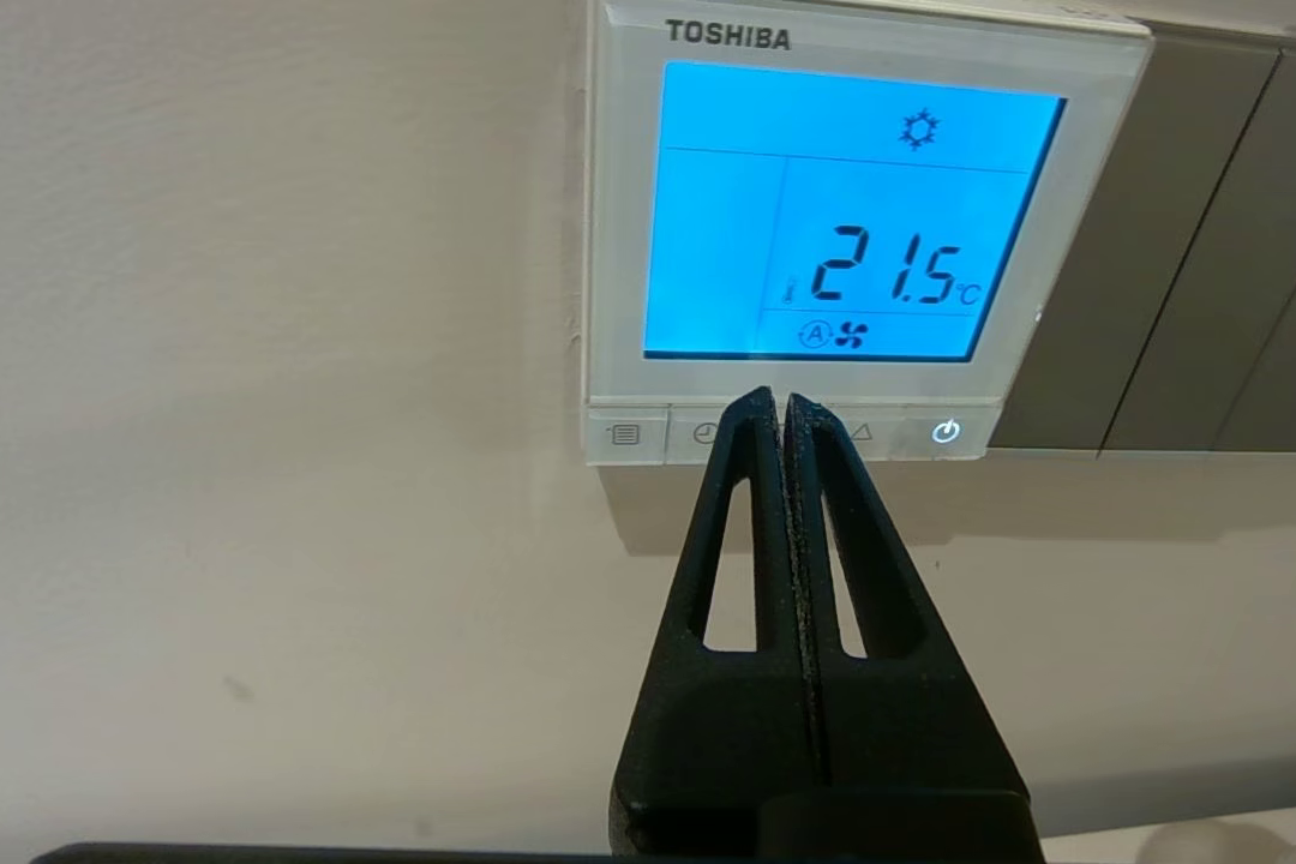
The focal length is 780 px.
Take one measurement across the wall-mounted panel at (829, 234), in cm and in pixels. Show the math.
Real size ≈ 8.6 cm
Opposite edges: (583, 234), (1075, 234)
Size in the image = 1075 − 583 = 492 px
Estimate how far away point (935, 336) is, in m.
0.148
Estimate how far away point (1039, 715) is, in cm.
27.2
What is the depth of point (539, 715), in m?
0.229
